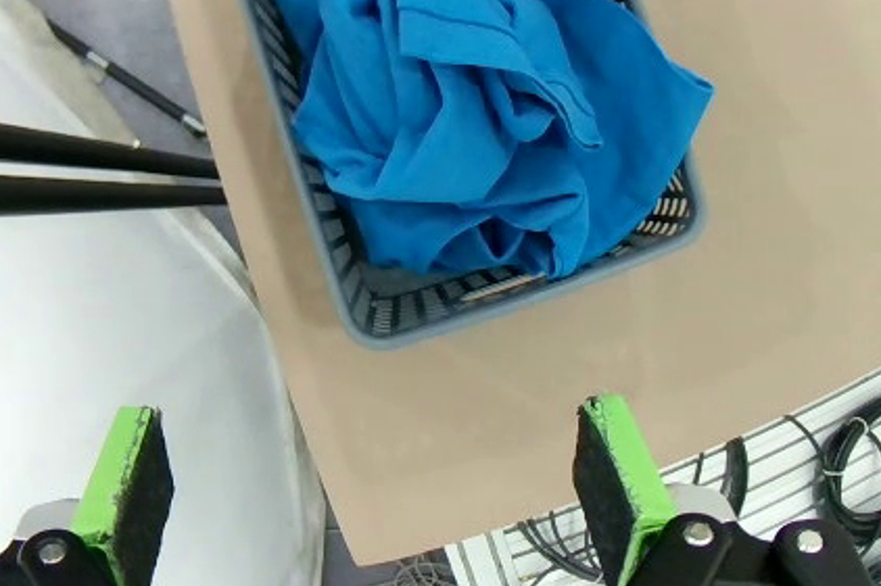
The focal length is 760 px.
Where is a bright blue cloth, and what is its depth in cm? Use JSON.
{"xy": [493, 117], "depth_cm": 38.1}
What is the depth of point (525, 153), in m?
0.414
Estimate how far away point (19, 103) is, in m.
1.189
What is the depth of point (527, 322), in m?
0.549
